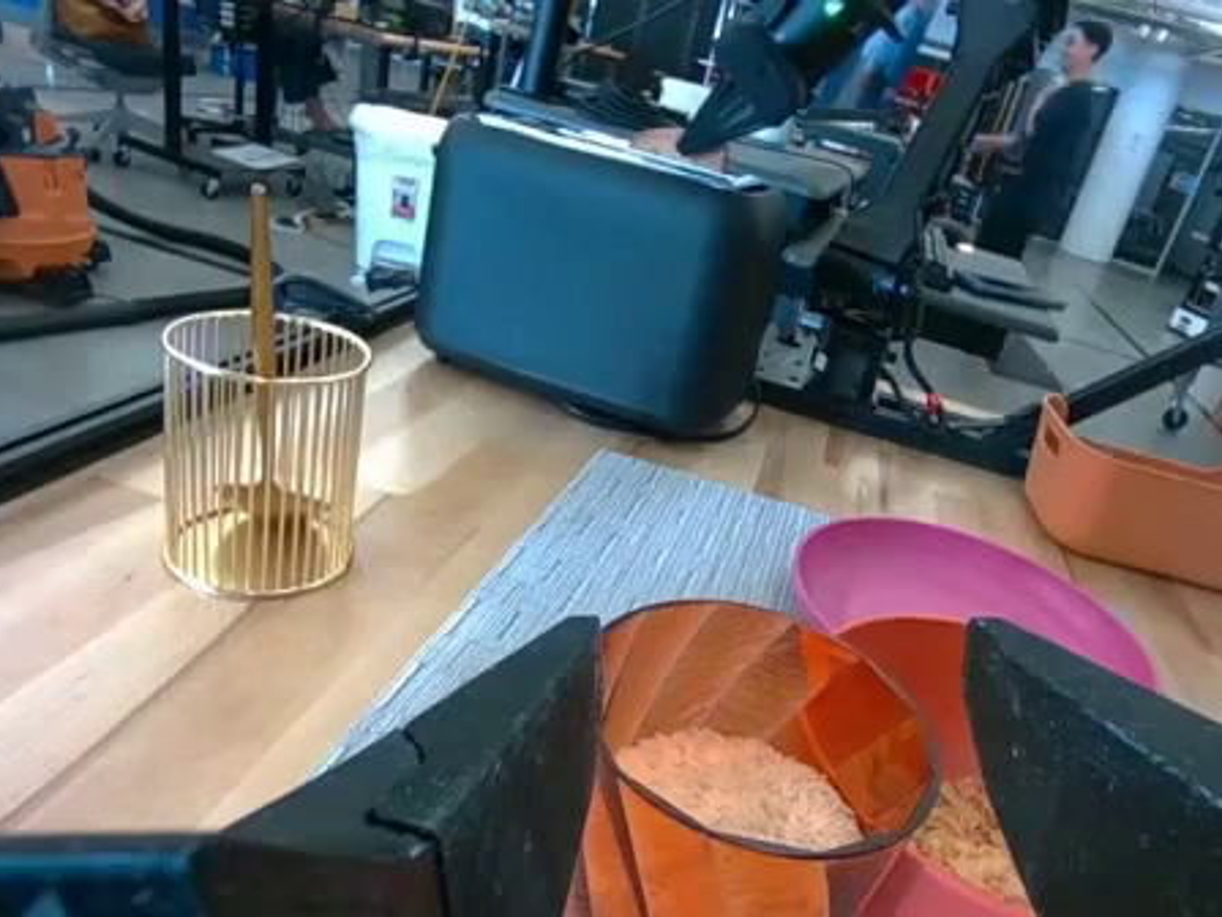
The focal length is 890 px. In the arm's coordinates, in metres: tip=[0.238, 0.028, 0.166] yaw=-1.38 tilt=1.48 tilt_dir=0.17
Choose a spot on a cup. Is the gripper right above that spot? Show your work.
Cup: at (740, 792)
Going straight down, the gripper lands: below the image
Gap right in the image ≈ 0.024 m
Gap up in the image ≈ 0.089 m
Image right, in the arm's axes = (cos(yaw), sin(yaw)) = (cos(-1.38), sin(-1.38)) = (0.190, -0.982)
Image up, in the arm's axes = (-sin(yaw), cos(yaw)) = (0.982, 0.190)
Move = gap right × image right + gap up × image up = 0.024 × (0.190, -0.982) + 0.089 × (0.982, 0.190) = (0.092, -0.007) m
Goal = tip + move = (0.238, 0.028) + (0.092, -0.007) = (0.330, 0.021) m
Distance to move = √(0.092² + (-0.007)²) = 0.092 m
Lined up (within 0.02 m)? 0.092 ≥ 0.02, so no
